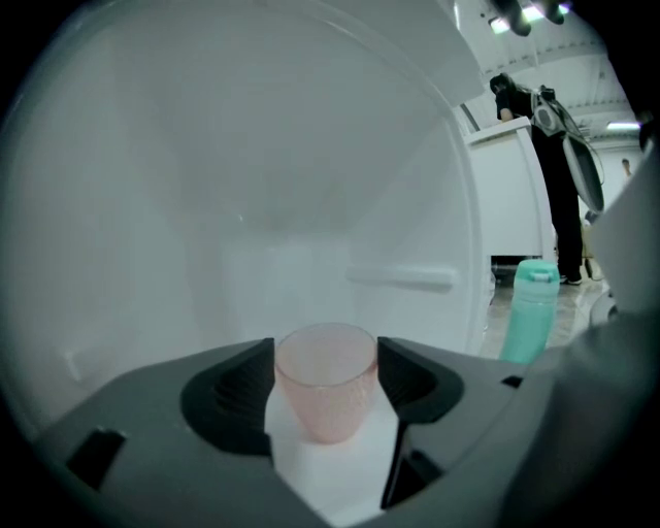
Where along the depth axis is the surface at (241,198), counting from the camera?
[A] 0.04 m [B] 0.15 m [C] 0.08 m
[B] 0.15 m
From the camera, how far is the surface at (420,186)?
[A] 0.04 m [B] 0.13 m [C] 0.08 m [D] 0.24 m
[B] 0.13 m
Give me the depth of the surface at (292,121).
[A] 0.05 m [B] 0.12 m [C] 0.01 m [D] 0.02 m
[B] 0.12 m
How far into the scene is the surface at (289,125), counting from the camera?
[A] 0.23 m [B] 0.12 m
[B] 0.12 m
is the surface at (245,315) nearer to camera compared to the surface at (380,199)
[A] No [B] Yes
[B] Yes
From the camera, how far is the surface at (240,190)?
[A] 0.22 m [B] 0.34 m [C] 0.14 m [D] 0.09 m
[C] 0.14 m
